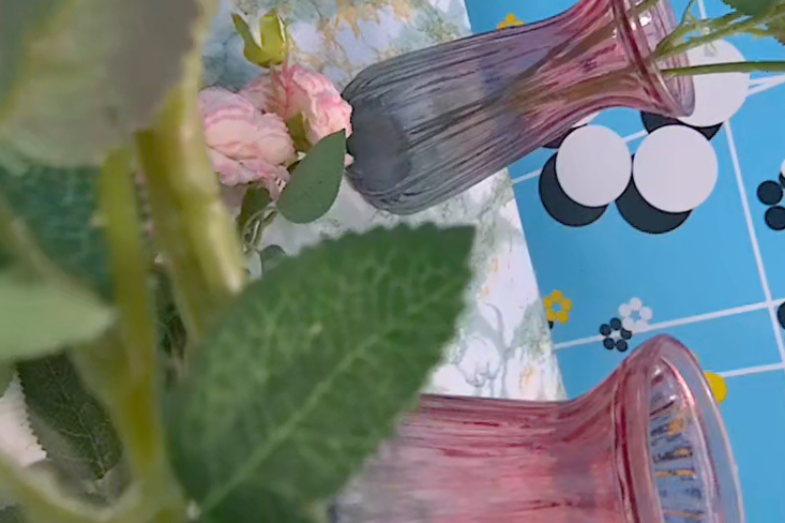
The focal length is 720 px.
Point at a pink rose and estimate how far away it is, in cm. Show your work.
Position in the image: (295, 90)
Edge pixels: (268, 72), (337, 131)
Apparent size = √((337 - 268)² + (131 - 72)²) = 91 px
Actual size ≈ 5.1 cm
Distance from the camera = focal length × actual size / apparent size = 720 × 5.1 / 91 = 40.4 cm
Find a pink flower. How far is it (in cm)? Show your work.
Position in the image: (252, 152)
Edge pixels: (236, 186), (253, 102)
Apparent size = √((253 - 236)² + (186 - 102)²) = 86 px
Actual size ≈ 4.0 cm
Distance from the camera = focal length × actual size / apparent size = 720 × 4.0 / 86 = 33.5 cm
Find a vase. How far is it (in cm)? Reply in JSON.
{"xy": [594, 488], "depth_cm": 24.6}
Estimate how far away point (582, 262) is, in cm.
75.6
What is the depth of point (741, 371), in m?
0.667
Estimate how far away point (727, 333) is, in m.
0.674
